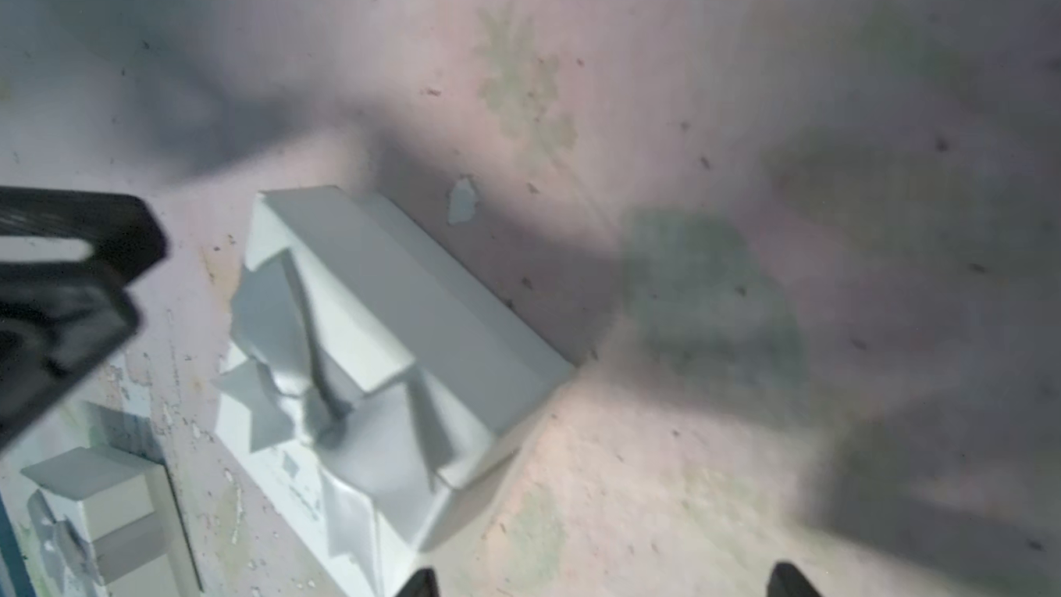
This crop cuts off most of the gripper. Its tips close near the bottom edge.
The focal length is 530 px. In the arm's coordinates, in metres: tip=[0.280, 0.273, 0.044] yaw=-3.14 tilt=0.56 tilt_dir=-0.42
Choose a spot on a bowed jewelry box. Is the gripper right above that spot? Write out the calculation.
Bowed jewelry box: at (403, 319)
Where the gripper would land: (661, 494)
Error right in the image ≈ -0.043 m
Error up in the image ≈ 0.040 m
Image right, in the arm's axes = (cos(yaw), sin(yaw)) = (cos(-3.14), sin(-3.14)) = (-1.000, -0.002)
Image up, in the arm's axes = (-sin(yaw), cos(yaw)) = (0.002, -1.000)
Move = error right * image right + error up * image up = -0.043 * (-1.000, -0.002) + 0.040 * (0.002, -1.000) = (0.043, -0.040) m
New position = tip + move = (0.280, 0.273) + (0.043, -0.040) = (0.323, 0.233) m
Length of the move = sqrt(0.043^2 + (-0.040)^2) = 0.059 m
Lined up (within 0.02 m)? 0.059 >= 0.02, so no
